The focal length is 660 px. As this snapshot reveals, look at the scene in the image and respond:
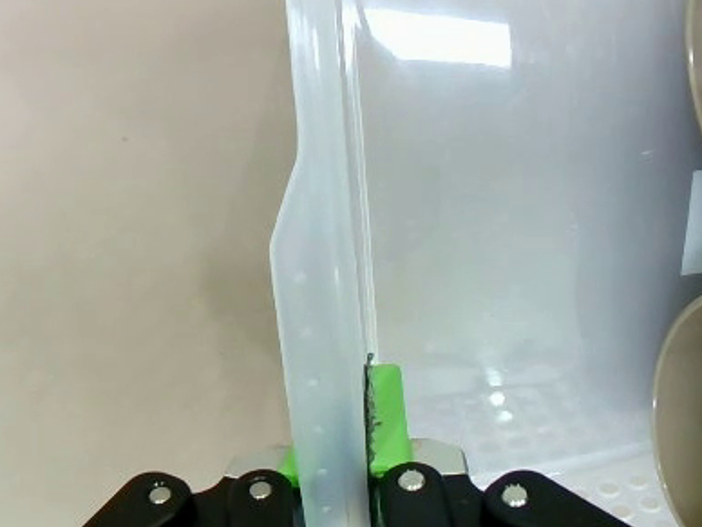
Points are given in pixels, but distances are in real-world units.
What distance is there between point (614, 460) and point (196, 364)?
0.162m

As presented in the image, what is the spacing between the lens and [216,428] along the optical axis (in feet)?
0.744

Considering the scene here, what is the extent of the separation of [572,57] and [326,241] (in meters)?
0.110

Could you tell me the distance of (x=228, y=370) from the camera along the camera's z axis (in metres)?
0.218

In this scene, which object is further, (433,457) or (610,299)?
(610,299)

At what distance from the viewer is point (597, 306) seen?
0.210m

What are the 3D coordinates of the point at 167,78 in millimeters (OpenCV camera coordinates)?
(-53, -53, 179)

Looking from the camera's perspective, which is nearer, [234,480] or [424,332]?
[234,480]

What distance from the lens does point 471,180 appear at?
7.53 inches

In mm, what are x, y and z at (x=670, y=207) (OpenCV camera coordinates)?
(105, -17, 198)

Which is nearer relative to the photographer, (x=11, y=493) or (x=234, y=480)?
(x=234, y=480)

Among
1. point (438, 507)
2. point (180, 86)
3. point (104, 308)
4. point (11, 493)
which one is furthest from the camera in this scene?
point (11, 493)

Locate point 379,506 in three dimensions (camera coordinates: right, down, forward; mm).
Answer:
(5, 43, 112)

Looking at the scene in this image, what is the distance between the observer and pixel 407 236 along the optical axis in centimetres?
19.5

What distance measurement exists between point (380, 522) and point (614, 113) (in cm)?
14.1

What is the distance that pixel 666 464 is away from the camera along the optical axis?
7.75 inches

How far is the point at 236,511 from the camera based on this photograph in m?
0.104

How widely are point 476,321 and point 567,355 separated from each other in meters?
0.037

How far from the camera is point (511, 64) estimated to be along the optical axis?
180 millimetres

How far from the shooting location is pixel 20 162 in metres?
0.186

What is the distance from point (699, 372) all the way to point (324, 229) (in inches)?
5.99

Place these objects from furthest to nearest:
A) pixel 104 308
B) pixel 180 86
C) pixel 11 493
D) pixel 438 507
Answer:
pixel 11 493 → pixel 104 308 → pixel 180 86 → pixel 438 507

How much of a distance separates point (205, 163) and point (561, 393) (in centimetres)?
14.3
